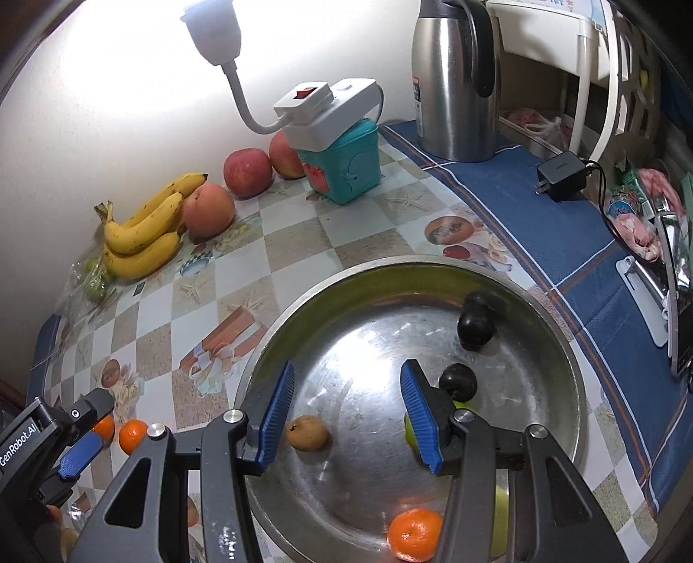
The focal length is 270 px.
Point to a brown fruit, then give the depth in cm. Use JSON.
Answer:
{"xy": [306, 432], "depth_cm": 15.2}

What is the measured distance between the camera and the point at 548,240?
0.22 m

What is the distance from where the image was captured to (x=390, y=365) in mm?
188

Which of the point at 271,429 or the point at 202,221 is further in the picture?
the point at 202,221

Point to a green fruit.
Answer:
[409,429]

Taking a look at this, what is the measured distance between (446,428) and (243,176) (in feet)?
1.20

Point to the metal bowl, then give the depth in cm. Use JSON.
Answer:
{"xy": [559, 347], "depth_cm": 13.4}

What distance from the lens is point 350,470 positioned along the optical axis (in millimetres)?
152

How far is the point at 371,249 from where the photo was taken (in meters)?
0.25

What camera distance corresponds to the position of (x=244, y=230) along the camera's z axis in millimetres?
308

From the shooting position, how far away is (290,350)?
190 mm

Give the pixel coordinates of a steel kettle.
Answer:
(455, 78)

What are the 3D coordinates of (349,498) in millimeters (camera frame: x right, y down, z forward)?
(3, 134, 140)

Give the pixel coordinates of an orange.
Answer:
(414, 539)

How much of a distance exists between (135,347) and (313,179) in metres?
0.30

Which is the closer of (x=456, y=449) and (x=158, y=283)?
(x=456, y=449)

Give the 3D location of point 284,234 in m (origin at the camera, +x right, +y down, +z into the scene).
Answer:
(-0.068, -0.071, 0.286)

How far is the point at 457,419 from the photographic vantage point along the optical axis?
72 millimetres

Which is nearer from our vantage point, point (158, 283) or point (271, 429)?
point (271, 429)

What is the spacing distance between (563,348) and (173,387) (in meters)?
0.33

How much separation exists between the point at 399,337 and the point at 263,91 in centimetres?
40.2

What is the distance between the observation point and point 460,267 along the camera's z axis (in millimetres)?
182

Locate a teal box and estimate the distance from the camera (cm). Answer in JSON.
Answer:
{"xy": [347, 165], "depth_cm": 25.4}
